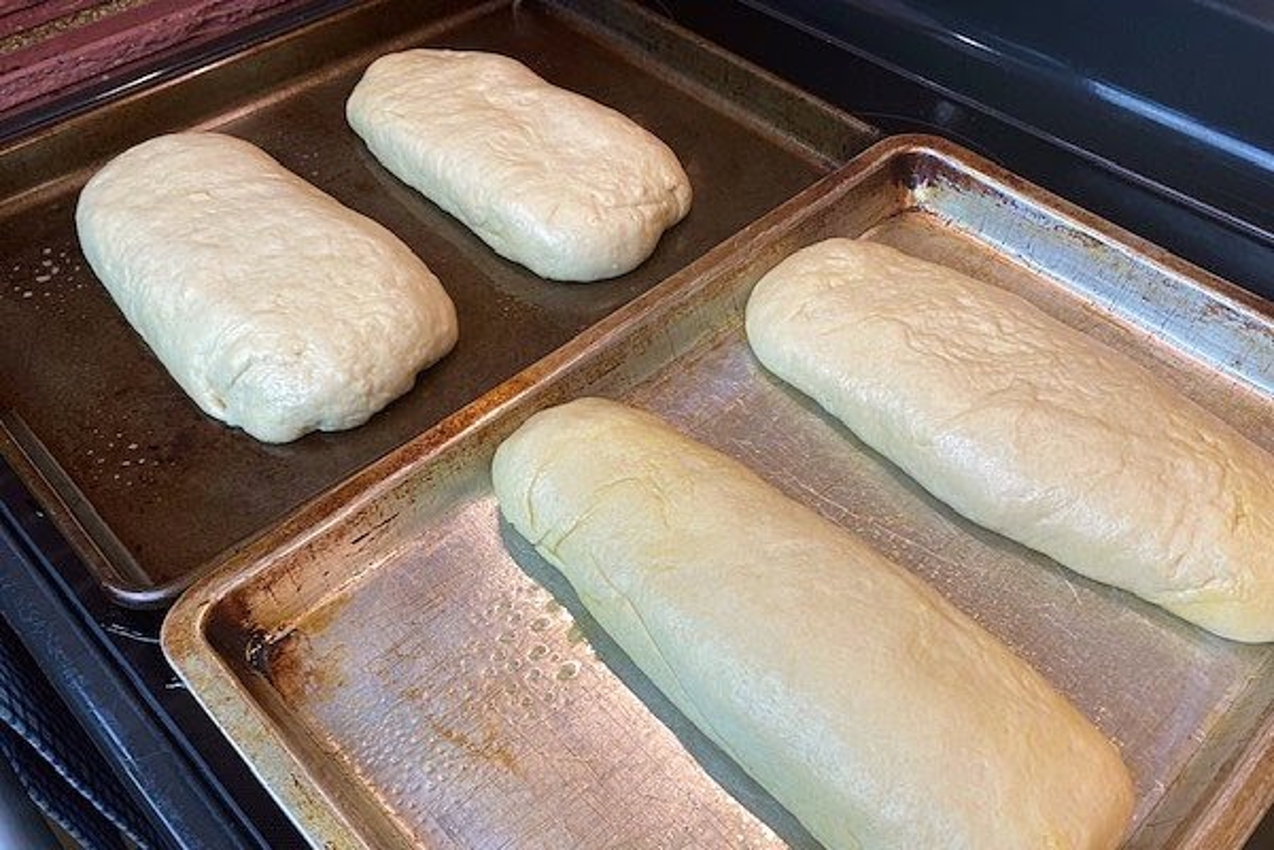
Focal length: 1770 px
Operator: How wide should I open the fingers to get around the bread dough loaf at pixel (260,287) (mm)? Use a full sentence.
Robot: The bread dough loaf at pixel (260,287) is approximately 133 millimetres in width.
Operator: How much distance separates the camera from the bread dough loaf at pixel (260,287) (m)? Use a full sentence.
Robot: The bread dough loaf at pixel (260,287) sits 0.972 metres from the camera.
